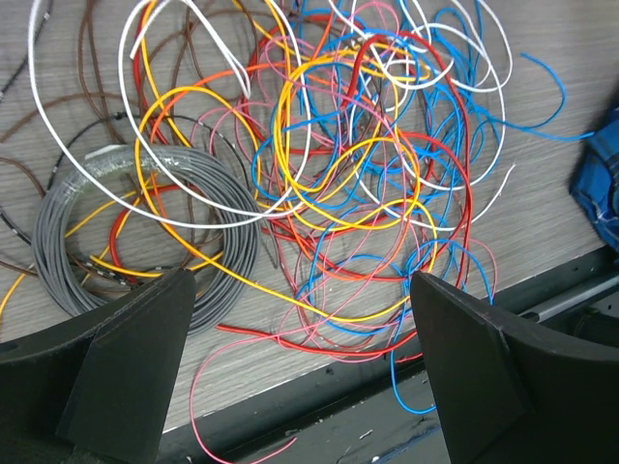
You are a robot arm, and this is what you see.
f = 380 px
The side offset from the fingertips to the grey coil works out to 62 mm to the left.
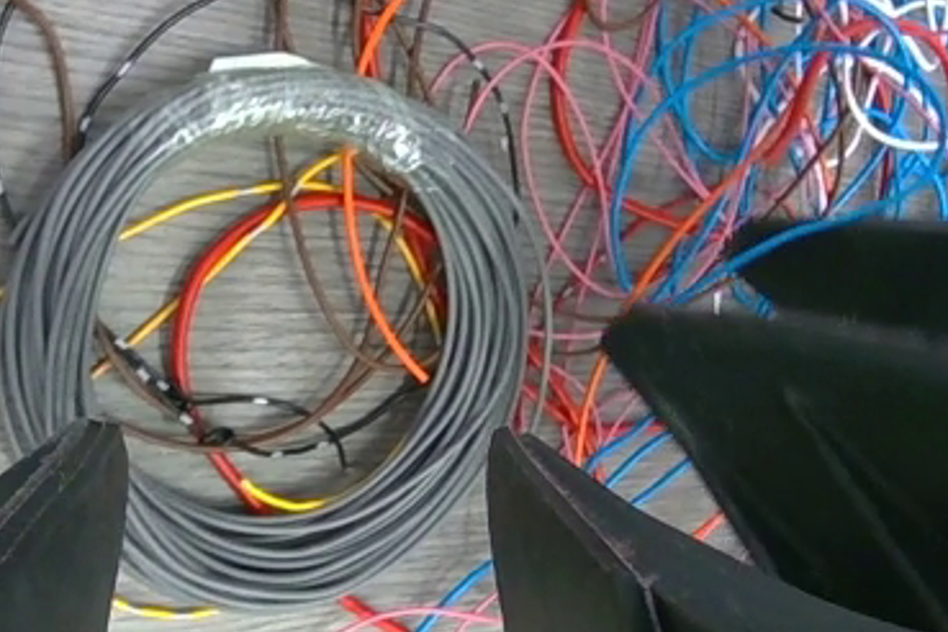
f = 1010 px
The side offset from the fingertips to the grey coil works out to 25 mm to the left.
